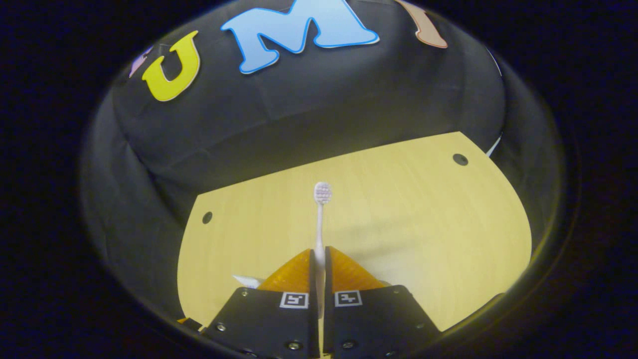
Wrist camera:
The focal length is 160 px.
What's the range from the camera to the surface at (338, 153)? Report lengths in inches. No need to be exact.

20

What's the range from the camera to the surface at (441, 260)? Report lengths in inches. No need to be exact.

8

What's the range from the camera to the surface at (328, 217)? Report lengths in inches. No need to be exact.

14

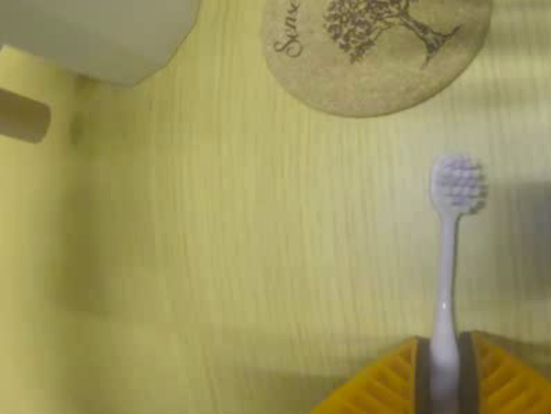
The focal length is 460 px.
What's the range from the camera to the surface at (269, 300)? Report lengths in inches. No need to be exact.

7

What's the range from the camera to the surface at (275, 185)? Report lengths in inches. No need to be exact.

7

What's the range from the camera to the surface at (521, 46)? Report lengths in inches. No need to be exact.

5

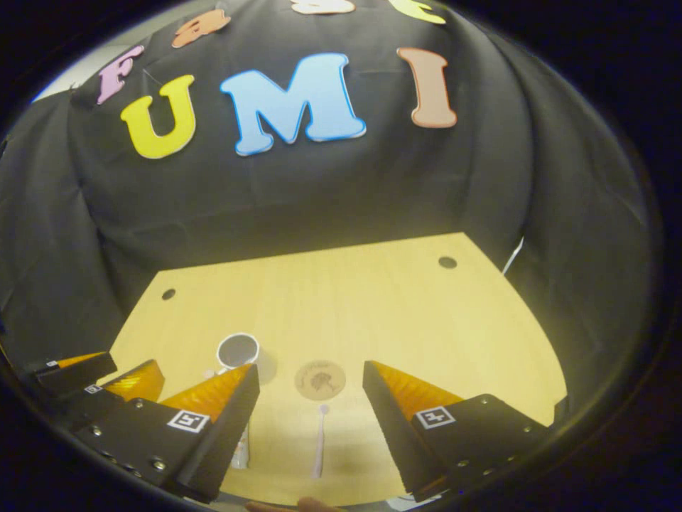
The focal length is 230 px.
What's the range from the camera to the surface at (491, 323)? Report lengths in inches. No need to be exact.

16

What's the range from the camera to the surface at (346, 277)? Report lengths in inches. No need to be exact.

24

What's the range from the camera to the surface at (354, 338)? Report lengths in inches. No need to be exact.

17

